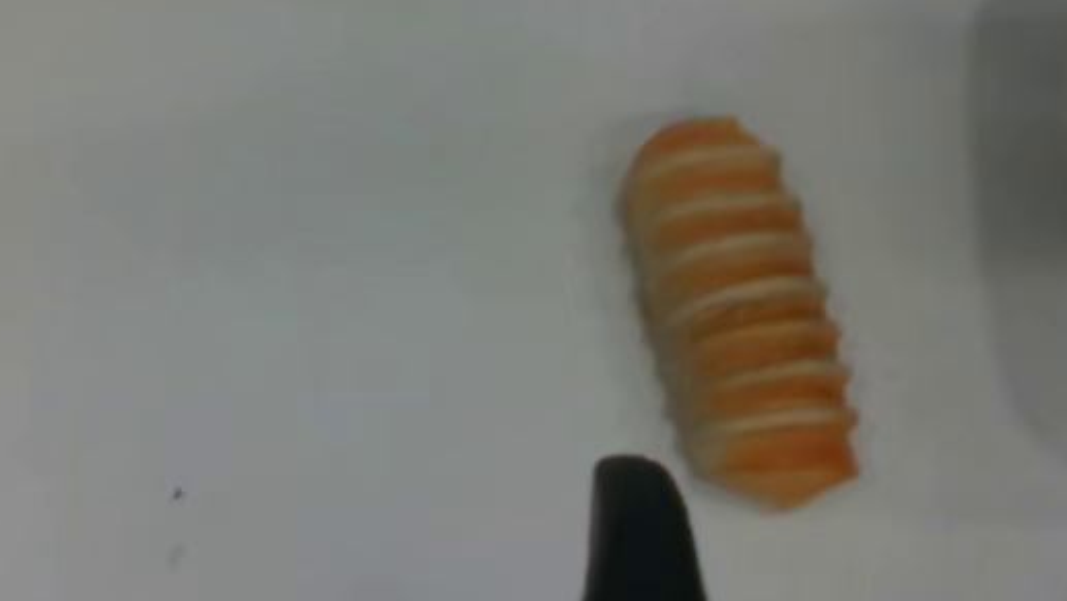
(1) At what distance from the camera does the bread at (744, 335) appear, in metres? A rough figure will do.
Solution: 0.44 metres
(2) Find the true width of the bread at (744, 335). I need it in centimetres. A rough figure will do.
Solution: 6 centimetres
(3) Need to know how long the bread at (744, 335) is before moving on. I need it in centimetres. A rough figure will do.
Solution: 15 centimetres
